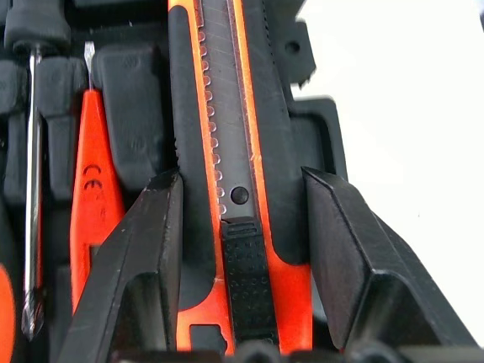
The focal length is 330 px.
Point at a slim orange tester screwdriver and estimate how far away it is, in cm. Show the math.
Position in the image: (96, 203)
Edges: (76, 177), (117, 180)
Apparent size = √((117 - 76)² + (180 - 177)²) = 41 px
True size ≈ 1.3 cm
Depth = focal length · true size / apparent size = 330 · 1.3 / 41 = 10.5 cm
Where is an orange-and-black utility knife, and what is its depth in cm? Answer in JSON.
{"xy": [236, 127], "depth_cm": 10.1}
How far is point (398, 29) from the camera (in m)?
0.141
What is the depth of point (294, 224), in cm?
9.5
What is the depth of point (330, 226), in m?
0.079
